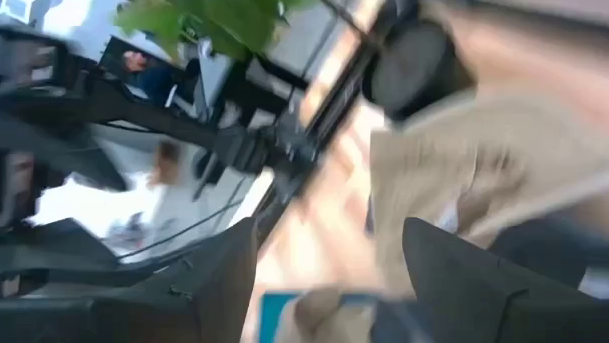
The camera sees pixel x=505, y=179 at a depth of 10 inches.
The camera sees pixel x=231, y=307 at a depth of 3 inches.
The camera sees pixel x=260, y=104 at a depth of 37 inches.
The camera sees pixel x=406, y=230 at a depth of 4 inches.
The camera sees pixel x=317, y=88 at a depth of 28 inches.
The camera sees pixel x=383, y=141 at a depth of 14 inches.
